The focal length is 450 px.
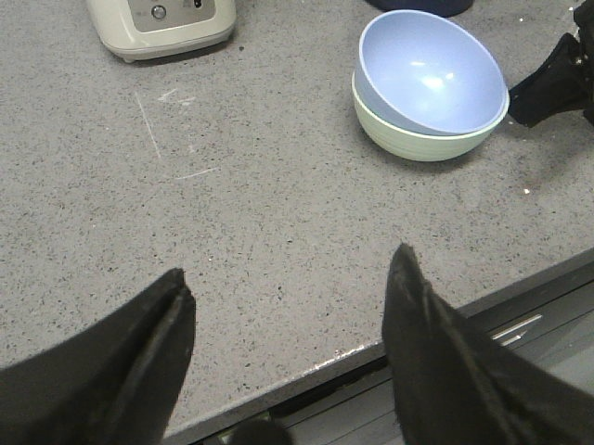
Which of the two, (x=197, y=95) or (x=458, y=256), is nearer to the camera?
(x=458, y=256)

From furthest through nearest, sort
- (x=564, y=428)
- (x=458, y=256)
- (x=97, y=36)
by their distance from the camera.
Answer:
(x=97, y=36), (x=458, y=256), (x=564, y=428)

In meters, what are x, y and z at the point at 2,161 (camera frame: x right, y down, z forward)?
(-0.265, -0.036, 0.412)

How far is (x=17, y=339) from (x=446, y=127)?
0.382 m

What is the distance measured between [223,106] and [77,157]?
14.5cm

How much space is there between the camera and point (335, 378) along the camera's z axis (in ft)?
1.047

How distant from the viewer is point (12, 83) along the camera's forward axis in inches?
19.02

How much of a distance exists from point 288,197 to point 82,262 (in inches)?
6.65

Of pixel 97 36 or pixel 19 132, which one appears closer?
pixel 19 132

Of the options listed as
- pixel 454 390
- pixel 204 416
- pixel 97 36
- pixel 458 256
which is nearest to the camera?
pixel 454 390

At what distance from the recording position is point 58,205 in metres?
0.382

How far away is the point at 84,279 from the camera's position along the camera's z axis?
339 millimetres

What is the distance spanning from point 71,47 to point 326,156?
332mm

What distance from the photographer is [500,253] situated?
0.358 metres

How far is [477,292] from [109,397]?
0.311 m

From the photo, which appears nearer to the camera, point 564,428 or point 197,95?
point 564,428

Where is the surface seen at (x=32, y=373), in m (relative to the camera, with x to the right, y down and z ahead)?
(-0.040, 0.026, 0.069)

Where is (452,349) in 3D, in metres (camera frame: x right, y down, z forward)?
(0.028, 0.027, 0.083)

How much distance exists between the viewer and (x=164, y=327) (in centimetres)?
9.4

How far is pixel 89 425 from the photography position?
68mm

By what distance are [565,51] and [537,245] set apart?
0.151m

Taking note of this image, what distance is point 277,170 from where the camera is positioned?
0.410 m

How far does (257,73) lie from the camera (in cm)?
49.8
